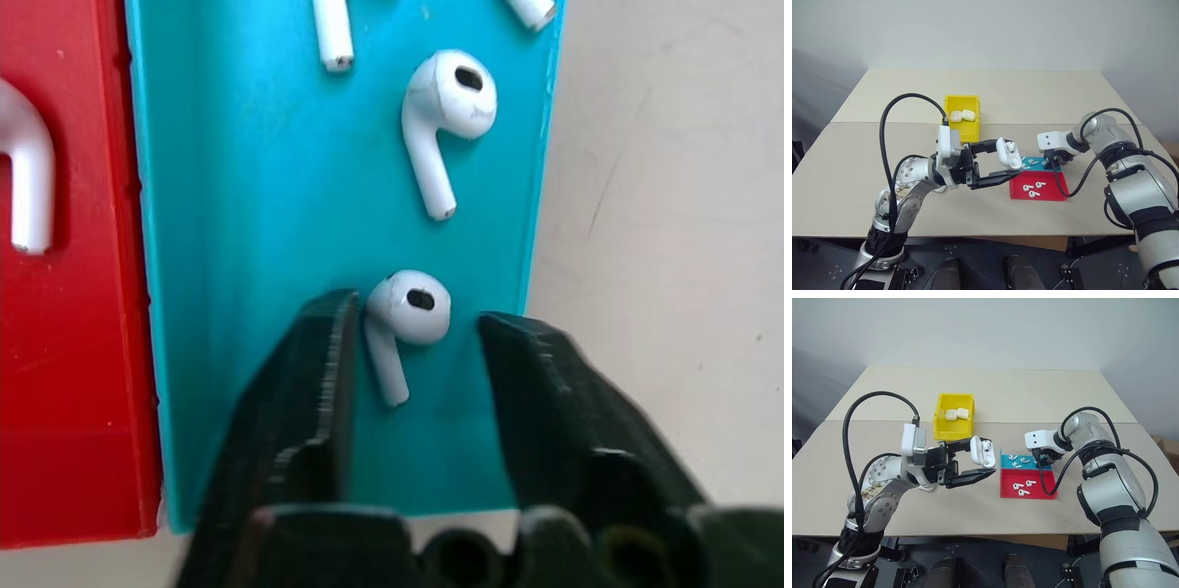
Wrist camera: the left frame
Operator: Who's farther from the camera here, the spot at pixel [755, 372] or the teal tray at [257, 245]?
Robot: the spot at pixel [755, 372]
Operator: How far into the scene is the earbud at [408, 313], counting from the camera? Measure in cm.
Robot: 9.7 centimeters
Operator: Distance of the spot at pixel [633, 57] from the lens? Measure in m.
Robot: 0.109 meters
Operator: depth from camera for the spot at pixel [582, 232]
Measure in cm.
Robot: 11.7 centimeters
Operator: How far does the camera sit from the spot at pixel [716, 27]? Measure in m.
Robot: 0.113 meters
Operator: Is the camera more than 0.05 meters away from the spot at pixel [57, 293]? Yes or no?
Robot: yes
